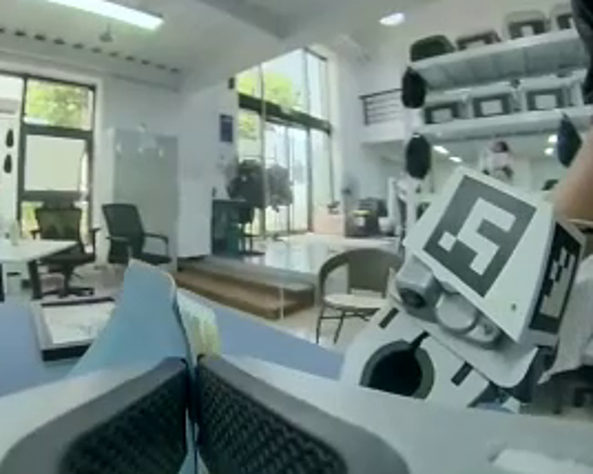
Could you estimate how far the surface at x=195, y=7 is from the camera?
approx. 250.3 cm
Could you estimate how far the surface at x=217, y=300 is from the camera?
approx. 341.1 cm
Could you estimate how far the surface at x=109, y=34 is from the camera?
approx. 241.3 cm
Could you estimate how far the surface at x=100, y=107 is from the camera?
approx. 358.5 cm
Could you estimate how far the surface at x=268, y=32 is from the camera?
approx. 309.6 cm
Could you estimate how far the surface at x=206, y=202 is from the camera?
approx. 456.4 cm
